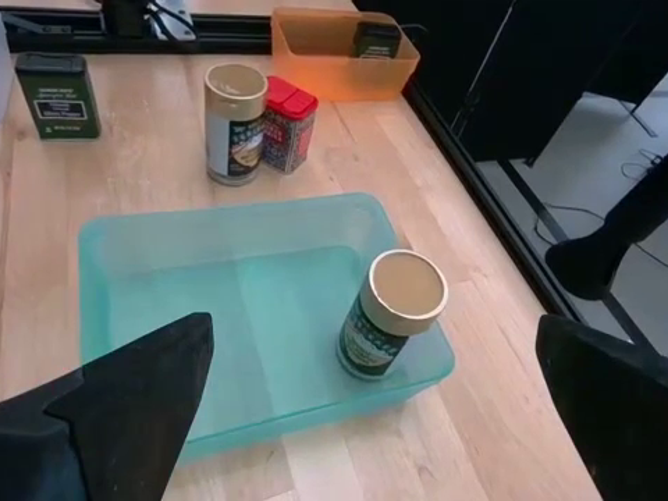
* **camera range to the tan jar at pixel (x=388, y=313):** 0.301 metres
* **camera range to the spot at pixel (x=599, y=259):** 1.552 metres
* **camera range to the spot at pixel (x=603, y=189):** 2.078 metres
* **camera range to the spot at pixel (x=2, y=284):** 0.366 metres
